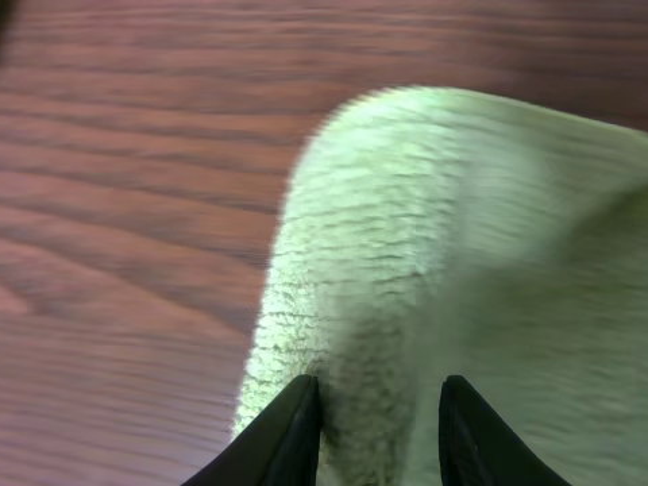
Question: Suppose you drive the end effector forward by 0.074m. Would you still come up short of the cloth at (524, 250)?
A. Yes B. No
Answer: B

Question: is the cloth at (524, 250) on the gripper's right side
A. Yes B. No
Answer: A

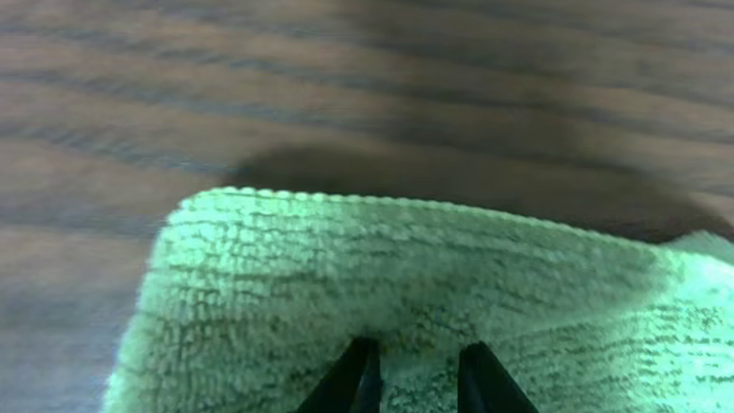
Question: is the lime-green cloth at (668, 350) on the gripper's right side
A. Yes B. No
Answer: A

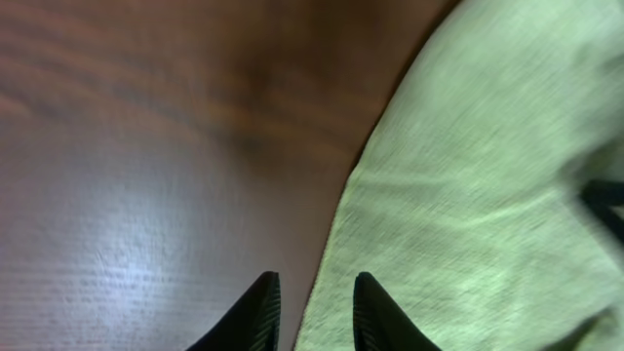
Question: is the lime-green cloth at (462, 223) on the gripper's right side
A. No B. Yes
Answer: B

